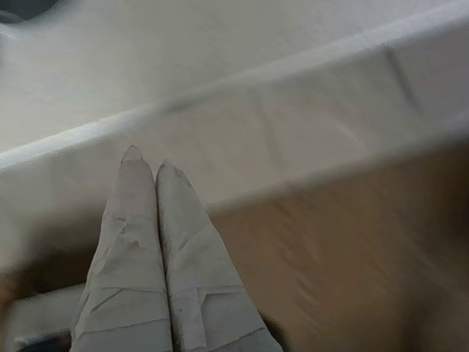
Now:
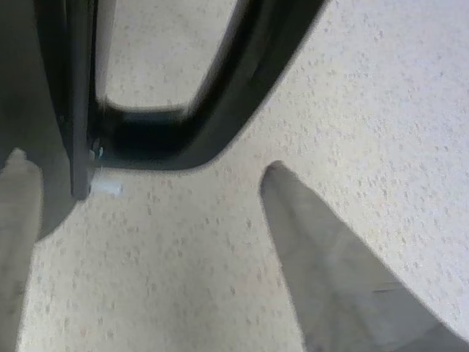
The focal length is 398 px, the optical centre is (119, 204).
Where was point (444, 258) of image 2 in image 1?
out of view
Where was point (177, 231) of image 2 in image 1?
out of view
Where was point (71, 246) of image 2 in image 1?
[90, 0]
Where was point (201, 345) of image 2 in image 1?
[171, 31]
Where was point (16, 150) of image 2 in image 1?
out of view
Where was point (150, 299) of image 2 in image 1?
[139, 15]
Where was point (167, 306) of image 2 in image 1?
[149, 16]
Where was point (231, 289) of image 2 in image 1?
out of view
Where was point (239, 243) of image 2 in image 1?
out of view
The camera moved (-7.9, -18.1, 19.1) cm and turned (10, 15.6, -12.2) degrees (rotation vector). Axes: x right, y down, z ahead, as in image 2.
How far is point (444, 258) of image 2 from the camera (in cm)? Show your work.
Same point in image 1: out of view, so can't triangulate
Estimated depth ≈ 27.3 cm
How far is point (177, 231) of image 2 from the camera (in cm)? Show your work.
Same point in image 1: out of view, so can't triangulate
Estimated depth ≈ 25.3 cm
